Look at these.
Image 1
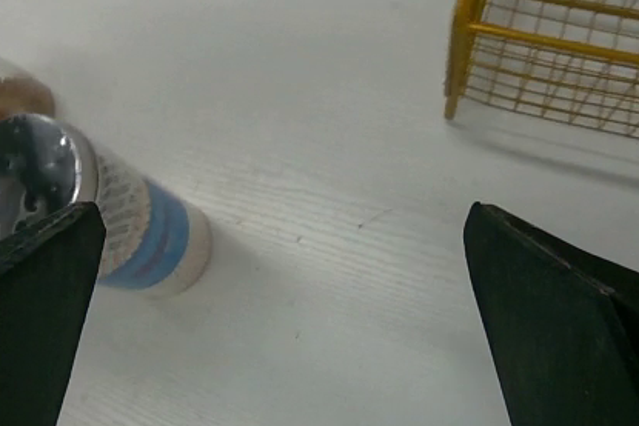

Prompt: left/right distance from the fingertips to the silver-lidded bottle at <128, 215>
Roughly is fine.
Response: Left: 6 centimeters.

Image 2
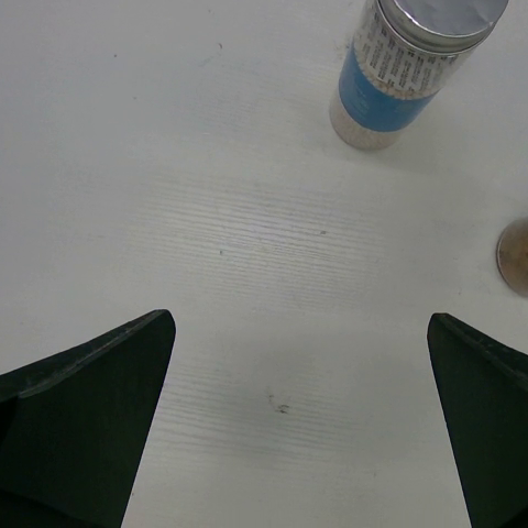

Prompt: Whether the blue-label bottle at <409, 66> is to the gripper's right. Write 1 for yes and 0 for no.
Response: 1

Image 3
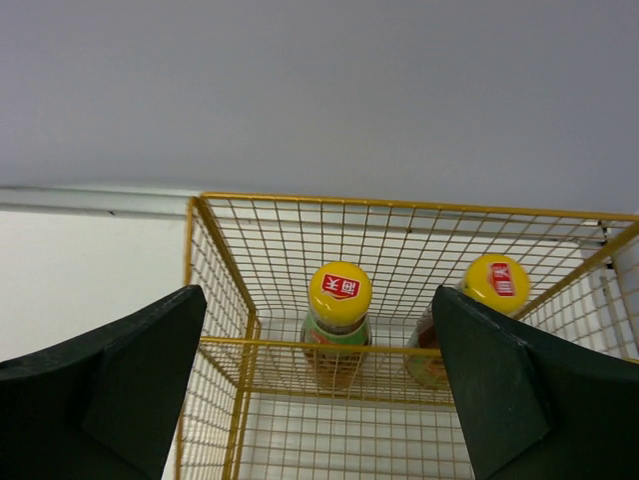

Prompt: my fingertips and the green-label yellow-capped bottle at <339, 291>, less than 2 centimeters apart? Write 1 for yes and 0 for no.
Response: 0

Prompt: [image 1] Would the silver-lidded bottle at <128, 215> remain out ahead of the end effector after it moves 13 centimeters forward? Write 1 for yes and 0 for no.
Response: 0

